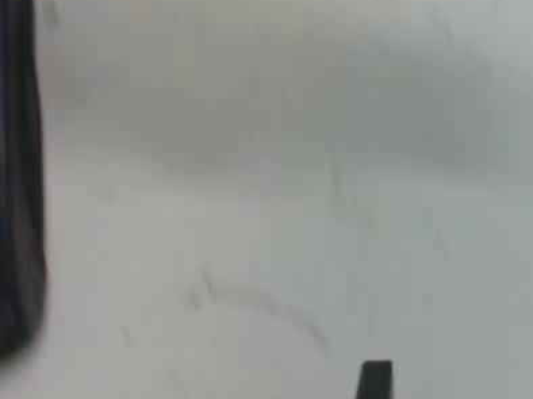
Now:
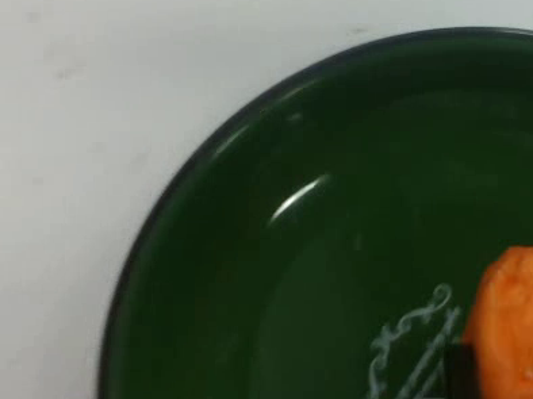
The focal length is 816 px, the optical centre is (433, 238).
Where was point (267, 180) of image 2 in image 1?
out of view
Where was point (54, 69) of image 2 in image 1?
out of view
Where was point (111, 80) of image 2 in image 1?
out of view
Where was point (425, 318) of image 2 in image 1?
out of view
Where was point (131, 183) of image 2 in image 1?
out of view
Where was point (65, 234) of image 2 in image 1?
out of view
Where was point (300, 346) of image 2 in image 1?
out of view
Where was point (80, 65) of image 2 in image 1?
out of view
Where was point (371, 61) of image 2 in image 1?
out of view
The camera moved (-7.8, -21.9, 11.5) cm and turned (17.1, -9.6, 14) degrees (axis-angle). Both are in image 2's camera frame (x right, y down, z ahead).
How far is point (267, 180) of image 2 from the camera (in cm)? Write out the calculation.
Match in image 1: out of view, so can't triangulate
Depth ≈ 27.6 cm
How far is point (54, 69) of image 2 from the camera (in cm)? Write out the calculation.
Match in image 1: out of view, so can't triangulate
Depth ≈ 31.7 cm
